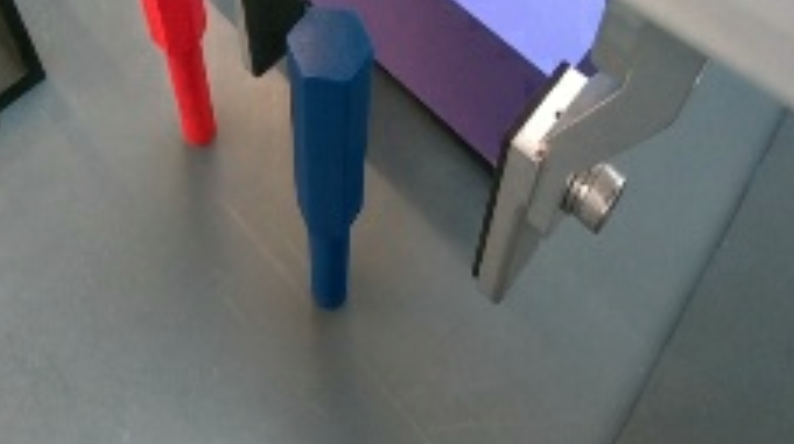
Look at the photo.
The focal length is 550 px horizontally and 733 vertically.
Input: What would the slim dark blue cylindrical peg measure tip to tip, in cm? Use a full sentence.
Output: The real-world length of the slim dark blue cylindrical peg comes to approximately 9.6 cm.
Input: Is the slim dark blue cylindrical peg's width under 3 cm?
Output: Yep.
Input: Along the viewing direction, how far away is the slim dark blue cylindrical peg, in cm? Use a full sentence.
Output: The distance between the camera and the slim dark blue cylindrical peg comes out to 13.9 cm.
